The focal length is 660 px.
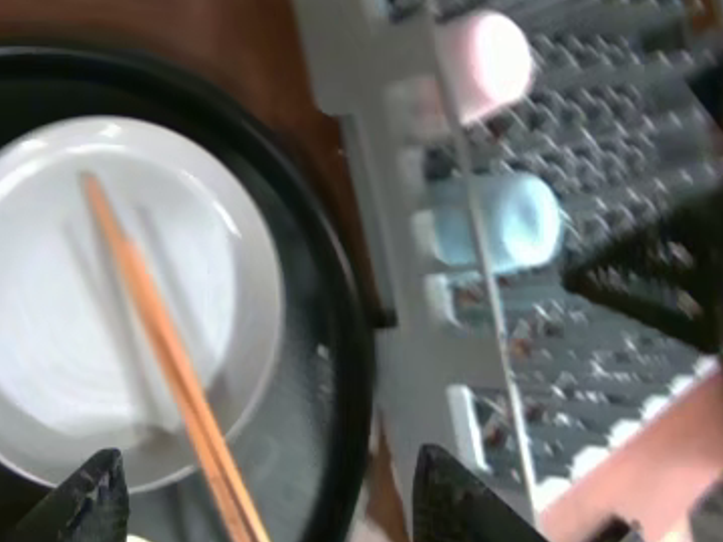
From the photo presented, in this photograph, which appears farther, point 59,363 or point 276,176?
point 276,176

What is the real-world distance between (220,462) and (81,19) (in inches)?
9.80

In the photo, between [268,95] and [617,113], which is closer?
[268,95]

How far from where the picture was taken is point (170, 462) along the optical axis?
0.334 meters

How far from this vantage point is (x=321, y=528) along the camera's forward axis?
409 mm

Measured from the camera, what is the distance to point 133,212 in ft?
1.116

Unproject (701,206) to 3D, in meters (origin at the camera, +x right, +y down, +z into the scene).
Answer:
(0.146, -0.028, 0.303)

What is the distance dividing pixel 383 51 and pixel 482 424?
239 mm

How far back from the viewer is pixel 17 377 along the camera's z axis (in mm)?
293

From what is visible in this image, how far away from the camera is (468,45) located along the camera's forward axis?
397mm

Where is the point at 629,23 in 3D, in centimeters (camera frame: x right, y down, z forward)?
(26.1, -24.5, 67.3)

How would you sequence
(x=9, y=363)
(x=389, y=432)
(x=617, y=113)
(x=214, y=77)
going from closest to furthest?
(x=9, y=363) → (x=214, y=77) → (x=389, y=432) → (x=617, y=113)

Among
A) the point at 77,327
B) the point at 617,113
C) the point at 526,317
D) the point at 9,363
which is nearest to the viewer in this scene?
the point at 9,363

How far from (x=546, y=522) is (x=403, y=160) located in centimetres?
35.6

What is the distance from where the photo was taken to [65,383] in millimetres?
309

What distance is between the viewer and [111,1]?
34.7 centimetres

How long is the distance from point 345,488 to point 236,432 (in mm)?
86

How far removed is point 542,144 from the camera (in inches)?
23.41

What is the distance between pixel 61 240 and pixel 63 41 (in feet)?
0.328

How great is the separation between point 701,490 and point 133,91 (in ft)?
2.459

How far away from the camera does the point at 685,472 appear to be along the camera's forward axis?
763 mm

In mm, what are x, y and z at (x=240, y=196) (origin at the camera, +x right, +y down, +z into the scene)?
(-70, -43, 368)
